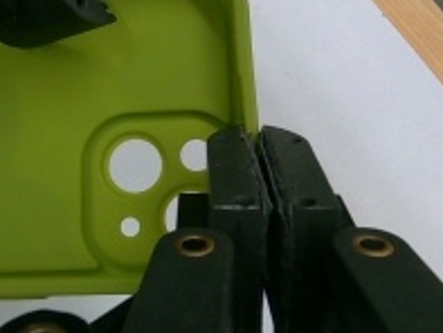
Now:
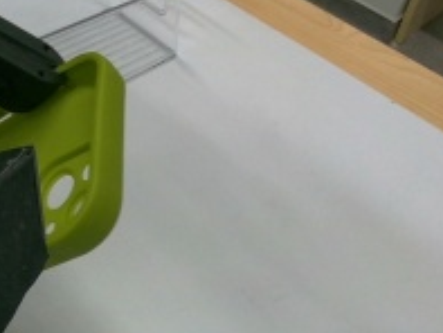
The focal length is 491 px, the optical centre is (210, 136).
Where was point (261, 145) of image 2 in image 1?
hidden
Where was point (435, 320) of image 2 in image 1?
hidden
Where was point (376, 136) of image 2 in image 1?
[359, 49]
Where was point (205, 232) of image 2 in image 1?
hidden
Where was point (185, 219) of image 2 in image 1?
hidden
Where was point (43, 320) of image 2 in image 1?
out of view
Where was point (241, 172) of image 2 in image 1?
hidden
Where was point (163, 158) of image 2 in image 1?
hidden
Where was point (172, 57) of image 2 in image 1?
out of view
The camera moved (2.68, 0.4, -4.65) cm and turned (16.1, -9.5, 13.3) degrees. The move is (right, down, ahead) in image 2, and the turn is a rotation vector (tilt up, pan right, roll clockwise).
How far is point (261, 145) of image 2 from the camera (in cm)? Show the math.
Same point in image 1: hidden, so can't triangulate
Depth ~ 36.0 cm
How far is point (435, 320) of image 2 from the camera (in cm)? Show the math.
Same point in image 1: hidden, so can't triangulate
Depth ~ 27.8 cm
